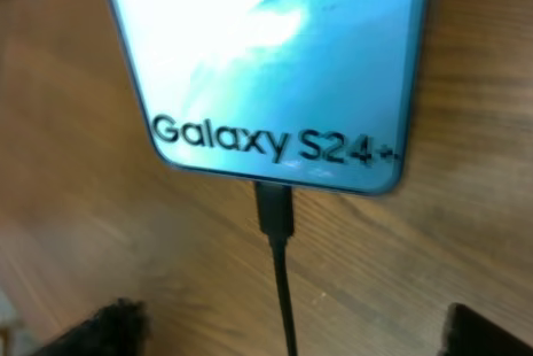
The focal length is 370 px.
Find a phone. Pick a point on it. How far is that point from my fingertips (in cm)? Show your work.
Where the fingertips would meet: pixel (296, 321), depth ≈ 9.5 cm
Phone: pixel (273, 60), depth ≈ 8.4 cm
Forward = object depth − fingertip depth = 8.4 − 9.5 = -1.1 cm
Right of the fingertips ≈ -0.5 cm
Down from the fingertips ≈ -6.3 cm
Distance = √(forward² + right² + down²) = √((-1.1)² + (-0.5)² + (-6.3)²) = 6.4 cm
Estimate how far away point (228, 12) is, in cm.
8.1
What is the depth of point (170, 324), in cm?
39.8
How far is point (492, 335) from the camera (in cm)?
7.4
